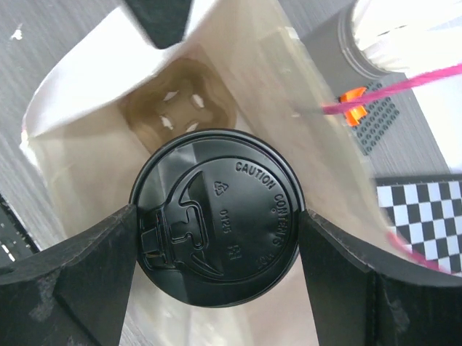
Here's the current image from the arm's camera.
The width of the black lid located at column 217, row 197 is 7.5 centimeters.
